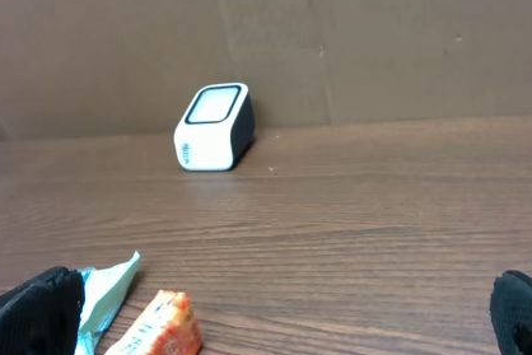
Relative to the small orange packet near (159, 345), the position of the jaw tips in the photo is higher.
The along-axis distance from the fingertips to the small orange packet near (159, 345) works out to 0.115 meters.
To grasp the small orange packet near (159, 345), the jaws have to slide left.
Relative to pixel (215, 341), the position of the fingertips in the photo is higher.
